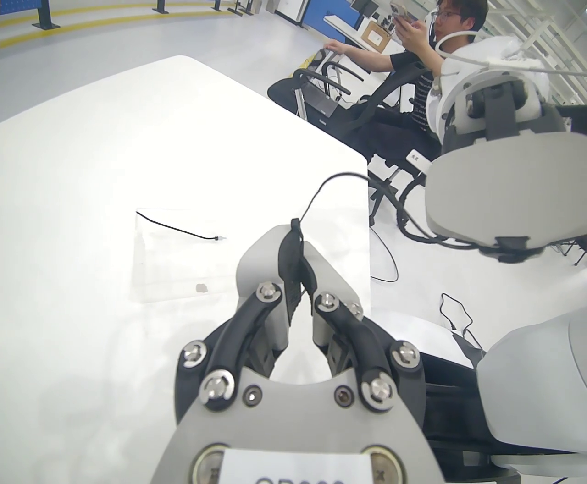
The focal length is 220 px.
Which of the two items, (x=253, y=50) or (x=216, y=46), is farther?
(x=253, y=50)

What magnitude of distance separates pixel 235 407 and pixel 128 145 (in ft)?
1.332

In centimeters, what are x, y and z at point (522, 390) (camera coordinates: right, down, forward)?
(34.7, 23.3, 30.2)

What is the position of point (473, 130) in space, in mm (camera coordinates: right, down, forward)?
(90, -58, 109)

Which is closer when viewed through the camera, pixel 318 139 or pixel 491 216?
pixel 491 216

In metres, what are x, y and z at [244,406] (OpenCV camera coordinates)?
(-0.015, 0.045, 0.059)

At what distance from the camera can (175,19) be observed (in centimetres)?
224.2

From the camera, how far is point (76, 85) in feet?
3.847

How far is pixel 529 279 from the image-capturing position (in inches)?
87.42

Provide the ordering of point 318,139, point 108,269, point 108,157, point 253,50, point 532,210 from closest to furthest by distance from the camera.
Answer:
point 532,210
point 108,269
point 108,157
point 318,139
point 253,50

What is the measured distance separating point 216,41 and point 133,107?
9.503ft

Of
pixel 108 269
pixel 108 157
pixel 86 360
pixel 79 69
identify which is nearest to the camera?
pixel 86 360

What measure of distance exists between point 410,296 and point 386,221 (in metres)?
0.613

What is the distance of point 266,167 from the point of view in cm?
43.6

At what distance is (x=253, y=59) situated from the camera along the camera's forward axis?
2.495m

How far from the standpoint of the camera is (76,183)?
253 mm

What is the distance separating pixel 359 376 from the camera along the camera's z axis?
0.063 meters

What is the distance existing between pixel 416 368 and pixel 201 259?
0.851 feet

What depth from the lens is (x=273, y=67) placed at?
260.3 cm

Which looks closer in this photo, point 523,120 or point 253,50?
point 523,120

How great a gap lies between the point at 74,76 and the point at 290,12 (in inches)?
213.70

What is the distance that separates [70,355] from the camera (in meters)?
0.171

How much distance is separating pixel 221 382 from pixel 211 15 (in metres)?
4.370
